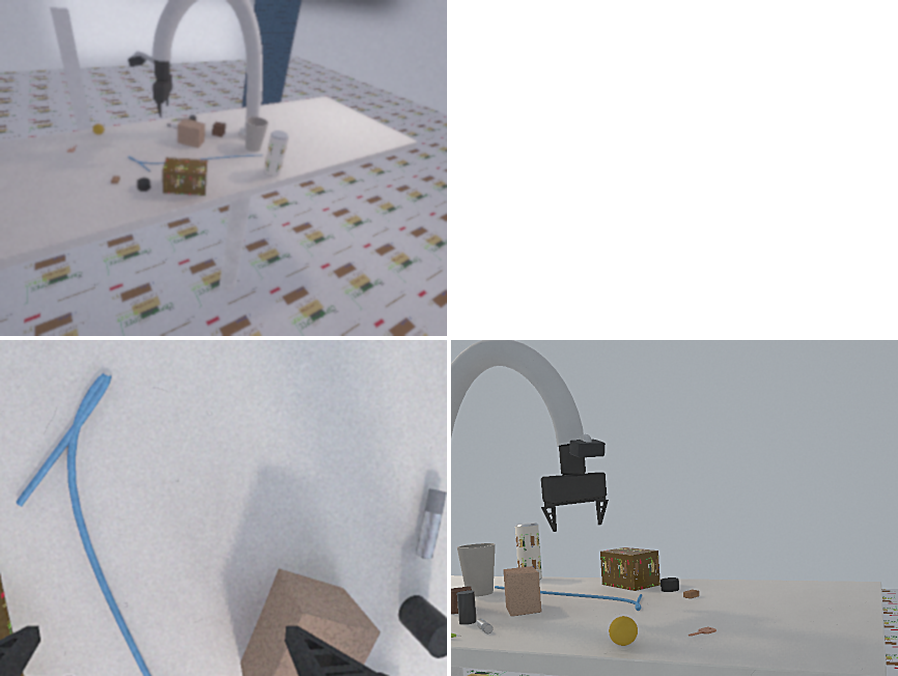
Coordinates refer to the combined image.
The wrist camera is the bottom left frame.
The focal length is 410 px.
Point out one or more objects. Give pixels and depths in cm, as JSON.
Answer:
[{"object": "box", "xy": [311, 613], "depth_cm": 21.4}, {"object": "cylinder", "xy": [429, 627], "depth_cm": 25.2}, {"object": "battery", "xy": [431, 523], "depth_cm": 27.0}]

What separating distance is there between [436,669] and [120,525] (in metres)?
0.296

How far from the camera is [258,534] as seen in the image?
27.7 centimetres

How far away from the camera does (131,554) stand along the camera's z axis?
0.275 metres

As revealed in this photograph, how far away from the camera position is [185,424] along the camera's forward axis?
0.261 meters

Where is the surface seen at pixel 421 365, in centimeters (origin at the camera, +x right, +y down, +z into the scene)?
(14.5, -10.4, 26.1)

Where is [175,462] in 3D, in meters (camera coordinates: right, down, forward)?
(-0.031, -0.030, 0.265)

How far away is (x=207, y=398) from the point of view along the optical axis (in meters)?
0.258

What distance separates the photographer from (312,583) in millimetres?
273

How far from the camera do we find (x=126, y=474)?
0.867 ft

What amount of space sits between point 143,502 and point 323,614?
136 millimetres

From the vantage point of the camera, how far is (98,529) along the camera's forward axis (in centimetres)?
27.0

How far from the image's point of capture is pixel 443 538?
11.30 inches
